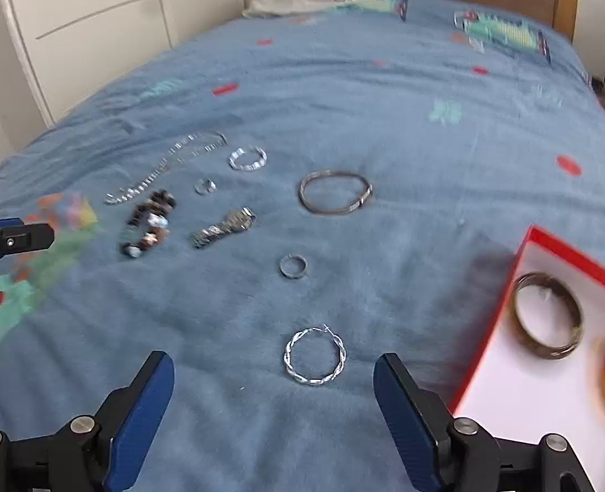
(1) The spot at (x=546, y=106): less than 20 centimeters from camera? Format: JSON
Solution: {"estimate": false}
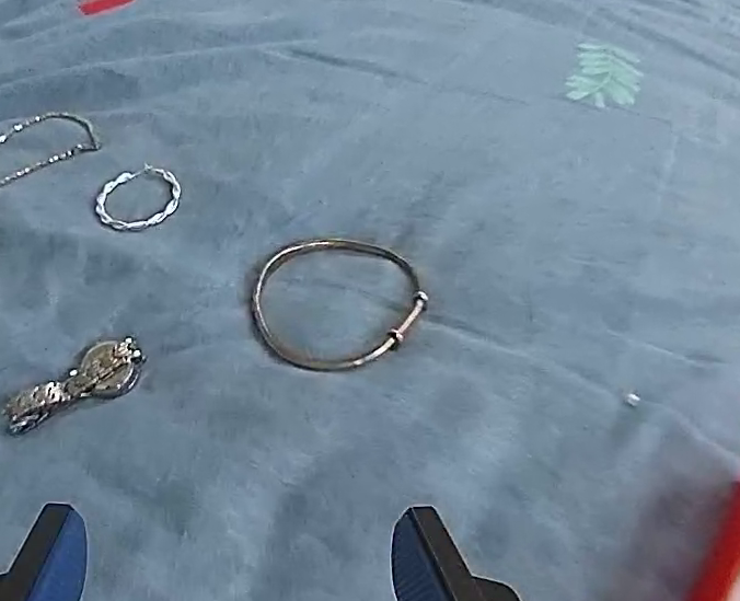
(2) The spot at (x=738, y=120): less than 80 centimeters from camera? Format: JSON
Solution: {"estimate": true}
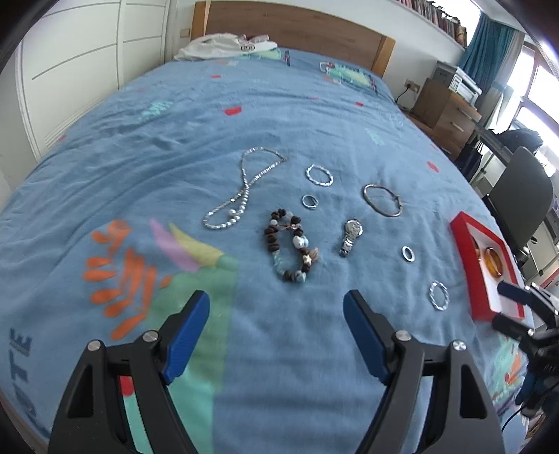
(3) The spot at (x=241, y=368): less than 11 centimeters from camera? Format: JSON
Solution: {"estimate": false}
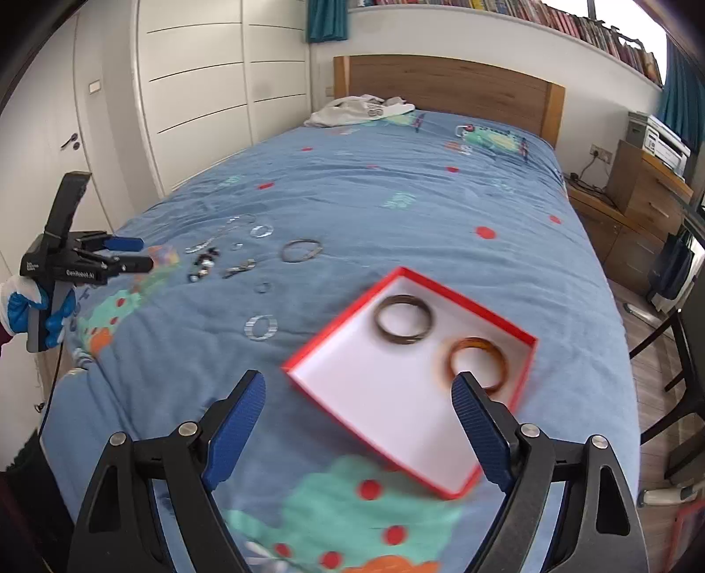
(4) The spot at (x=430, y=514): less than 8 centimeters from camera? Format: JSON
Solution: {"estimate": false}
